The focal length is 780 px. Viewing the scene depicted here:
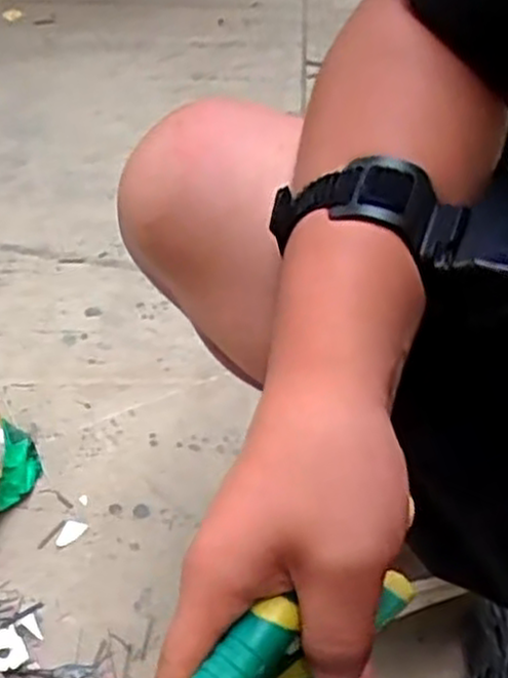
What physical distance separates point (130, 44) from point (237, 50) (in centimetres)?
18.9

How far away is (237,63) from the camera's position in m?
1.376

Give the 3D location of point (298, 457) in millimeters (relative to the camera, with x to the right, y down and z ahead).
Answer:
(14, 41, 265)

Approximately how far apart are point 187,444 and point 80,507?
0.139 meters

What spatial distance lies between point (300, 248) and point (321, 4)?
4.153 feet

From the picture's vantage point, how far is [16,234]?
1.081 metres

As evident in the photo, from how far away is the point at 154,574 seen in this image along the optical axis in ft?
2.469

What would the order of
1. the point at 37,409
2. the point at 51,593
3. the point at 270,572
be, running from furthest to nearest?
the point at 37,409
the point at 51,593
the point at 270,572

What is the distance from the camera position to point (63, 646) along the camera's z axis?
704 mm

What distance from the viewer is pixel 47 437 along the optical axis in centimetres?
86.2

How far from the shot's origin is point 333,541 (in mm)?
252

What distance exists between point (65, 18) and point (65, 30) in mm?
30

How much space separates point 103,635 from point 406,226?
1.788 ft

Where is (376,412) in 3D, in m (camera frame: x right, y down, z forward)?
(0.042, 0.026, 0.277)

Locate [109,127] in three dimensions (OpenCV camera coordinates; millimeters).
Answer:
(-233, -332, 1261)

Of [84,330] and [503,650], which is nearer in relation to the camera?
[503,650]

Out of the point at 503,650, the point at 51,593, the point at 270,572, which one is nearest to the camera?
the point at 270,572

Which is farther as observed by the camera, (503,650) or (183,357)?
(183,357)

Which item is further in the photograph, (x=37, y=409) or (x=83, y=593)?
(x=37, y=409)

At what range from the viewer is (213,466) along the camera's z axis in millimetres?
844

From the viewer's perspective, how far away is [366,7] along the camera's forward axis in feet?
1.311

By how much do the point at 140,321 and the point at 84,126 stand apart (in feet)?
1.449

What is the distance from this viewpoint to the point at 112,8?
1.507 m
